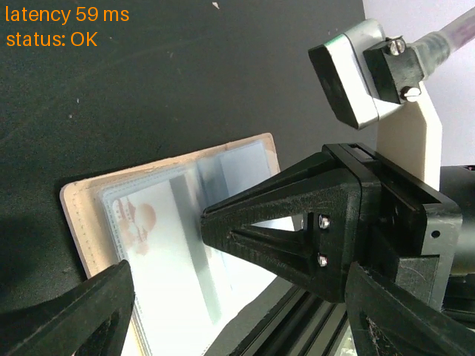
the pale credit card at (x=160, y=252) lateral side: Left.
